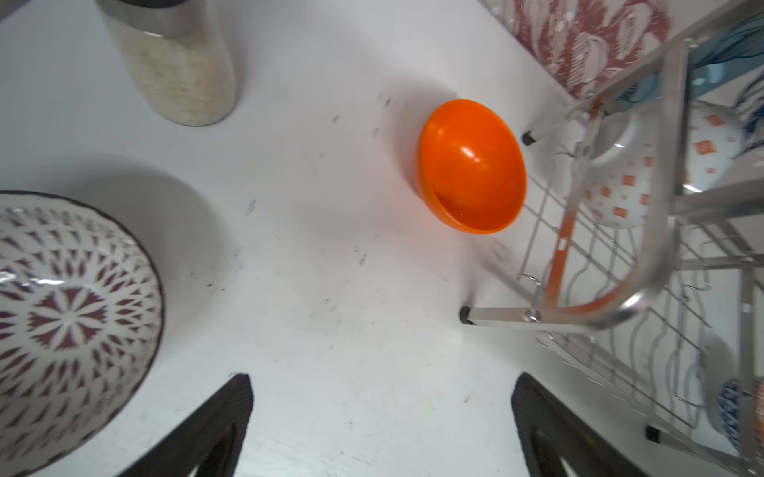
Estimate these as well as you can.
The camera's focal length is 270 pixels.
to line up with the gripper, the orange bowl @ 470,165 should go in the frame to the left.
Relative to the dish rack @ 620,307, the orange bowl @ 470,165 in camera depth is farther.
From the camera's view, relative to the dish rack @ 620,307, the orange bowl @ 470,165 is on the left.
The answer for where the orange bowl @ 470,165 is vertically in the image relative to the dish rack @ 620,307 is up.
